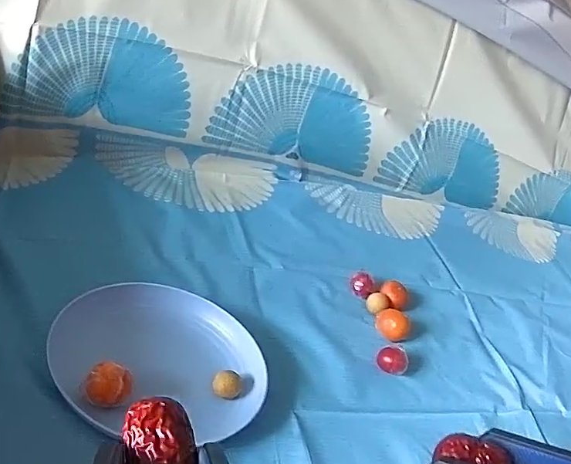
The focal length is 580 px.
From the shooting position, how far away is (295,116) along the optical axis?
882mm

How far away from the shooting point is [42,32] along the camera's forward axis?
0.704 m

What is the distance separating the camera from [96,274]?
591 millimetres

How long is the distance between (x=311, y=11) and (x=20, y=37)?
42.0cm

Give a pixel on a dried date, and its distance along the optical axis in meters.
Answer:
[157,450], 0.128 meters

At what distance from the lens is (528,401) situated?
0.650m

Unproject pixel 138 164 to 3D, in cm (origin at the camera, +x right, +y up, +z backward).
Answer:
(-20.8, 10.0, -80.6)

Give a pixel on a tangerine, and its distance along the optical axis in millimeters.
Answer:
(108, 384), 436 millimeters

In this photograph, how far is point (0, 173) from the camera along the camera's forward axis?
2.300 feet

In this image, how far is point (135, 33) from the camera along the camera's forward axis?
75.3 centimetres

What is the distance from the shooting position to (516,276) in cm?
91.3

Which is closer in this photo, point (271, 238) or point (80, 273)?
point (80, 273)

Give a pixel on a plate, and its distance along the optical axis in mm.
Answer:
(157, 319), 554 mm

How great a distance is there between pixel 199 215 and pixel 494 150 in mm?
591

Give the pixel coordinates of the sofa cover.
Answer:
[526, 411]

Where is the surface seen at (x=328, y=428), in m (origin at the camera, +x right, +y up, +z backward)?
(0.044, -0.181, -0.517)

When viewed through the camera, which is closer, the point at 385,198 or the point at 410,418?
the point at 410,418

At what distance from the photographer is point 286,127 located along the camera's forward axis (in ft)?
2.899

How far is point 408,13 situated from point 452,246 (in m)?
0.378

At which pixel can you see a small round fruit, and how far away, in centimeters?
[228,384], 49.8 centimeters

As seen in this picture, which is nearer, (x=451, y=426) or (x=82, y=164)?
(x=451, y=426)

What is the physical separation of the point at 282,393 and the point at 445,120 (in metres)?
0.624
